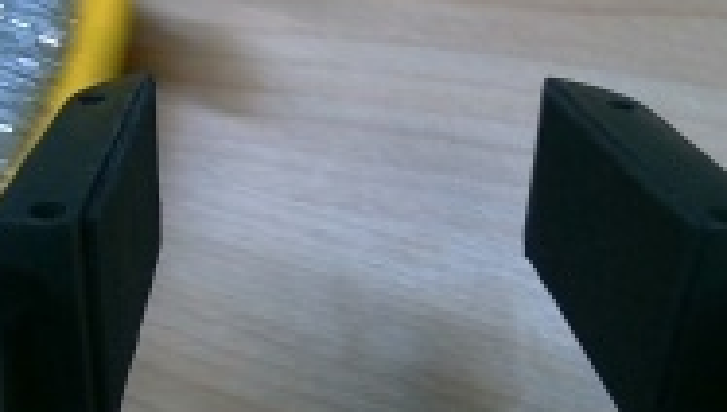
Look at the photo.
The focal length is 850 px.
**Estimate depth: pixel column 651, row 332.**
Around 8.2cm.

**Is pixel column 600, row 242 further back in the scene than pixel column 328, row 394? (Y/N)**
N.

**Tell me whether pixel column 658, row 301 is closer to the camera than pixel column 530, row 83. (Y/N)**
Y.

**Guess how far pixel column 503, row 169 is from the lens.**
Around 14.8cm.

